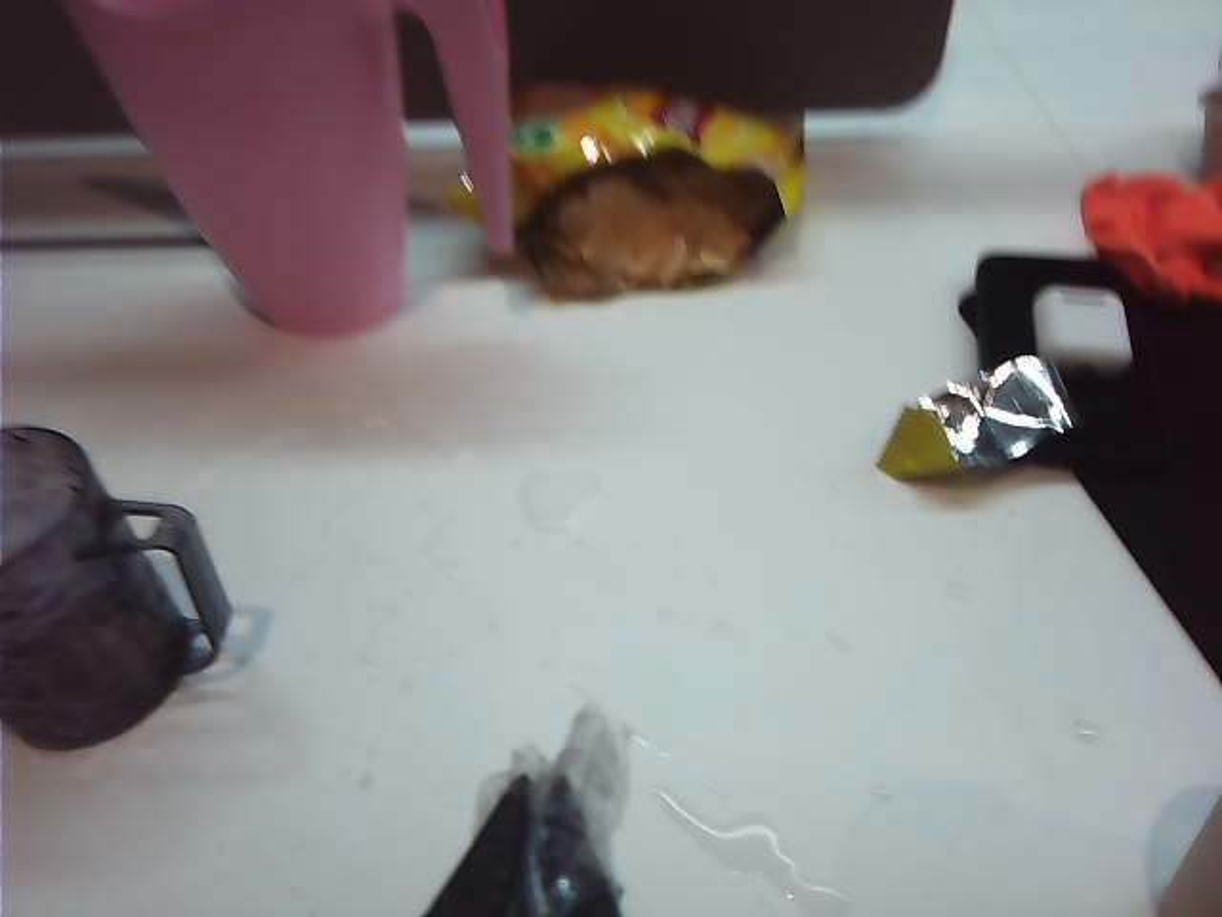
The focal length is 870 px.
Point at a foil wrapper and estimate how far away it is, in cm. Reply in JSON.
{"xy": [982, 421], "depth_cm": 40.3}
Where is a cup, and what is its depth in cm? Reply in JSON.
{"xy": [77, 591], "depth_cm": 29.4}
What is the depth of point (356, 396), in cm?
47.4
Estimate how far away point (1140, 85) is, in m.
0.718
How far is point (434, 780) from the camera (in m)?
0.317
